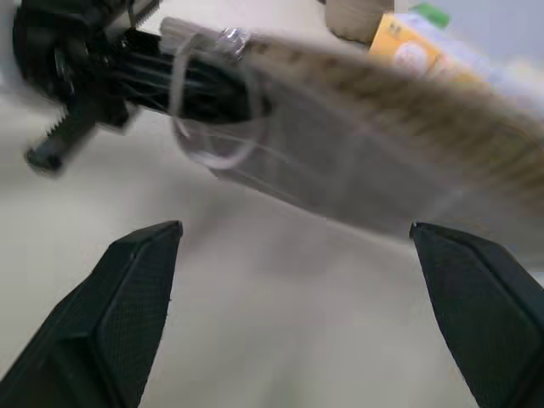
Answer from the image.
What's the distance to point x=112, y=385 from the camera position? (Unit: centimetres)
6.0 centimeters
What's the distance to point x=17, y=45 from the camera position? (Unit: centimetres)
13.7 centimeters
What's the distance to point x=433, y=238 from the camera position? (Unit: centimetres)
8.9 centimeters
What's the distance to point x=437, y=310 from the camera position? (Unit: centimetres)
8.7 centimeters
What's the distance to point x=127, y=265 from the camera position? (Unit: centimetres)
6.8 centimeters
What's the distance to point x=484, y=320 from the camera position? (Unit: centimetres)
6.7 centimeters
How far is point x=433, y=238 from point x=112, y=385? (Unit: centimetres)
8.2 centimeters
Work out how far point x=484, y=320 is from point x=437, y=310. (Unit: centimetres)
2.0 centimeters
